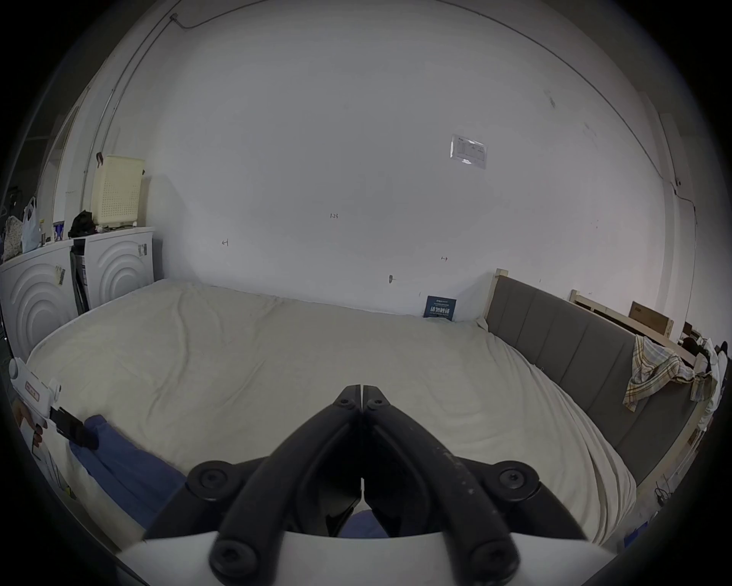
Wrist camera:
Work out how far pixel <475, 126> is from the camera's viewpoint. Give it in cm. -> Roughly 89.2 cm from the viewpoint.
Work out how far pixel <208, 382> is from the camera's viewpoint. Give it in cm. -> Roughly 41.1 cm from the viewpoint.
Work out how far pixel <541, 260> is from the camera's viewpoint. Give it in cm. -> Roughly 109.7 cm from the viewpoint.
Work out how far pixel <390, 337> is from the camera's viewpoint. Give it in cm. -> Roughly 83.9 cm from the viewpoint.
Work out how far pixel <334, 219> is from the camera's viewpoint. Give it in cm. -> Roughly 104.9 cm from the viewpoint.
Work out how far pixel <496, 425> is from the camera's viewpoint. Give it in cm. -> Roughly 40.6 cm from the viewpoint.
